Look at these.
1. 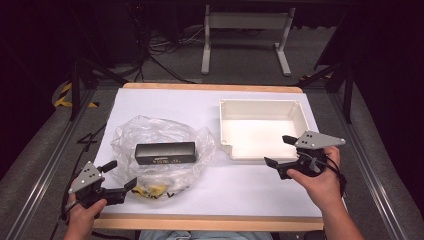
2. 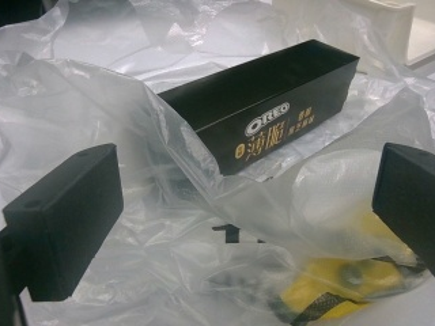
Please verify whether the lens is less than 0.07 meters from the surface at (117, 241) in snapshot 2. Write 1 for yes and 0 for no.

0

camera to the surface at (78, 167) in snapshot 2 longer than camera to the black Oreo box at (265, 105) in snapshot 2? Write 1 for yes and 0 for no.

0

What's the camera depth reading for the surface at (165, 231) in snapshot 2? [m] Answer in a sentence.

It's roughly 0.139 meters from the lens.

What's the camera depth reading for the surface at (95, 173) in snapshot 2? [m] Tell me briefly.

0.083 meters or so.

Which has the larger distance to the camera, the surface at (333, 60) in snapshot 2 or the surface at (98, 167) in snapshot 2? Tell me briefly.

Probably the surface at (333, 60) in snapshot 2.

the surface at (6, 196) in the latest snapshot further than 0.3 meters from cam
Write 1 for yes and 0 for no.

0

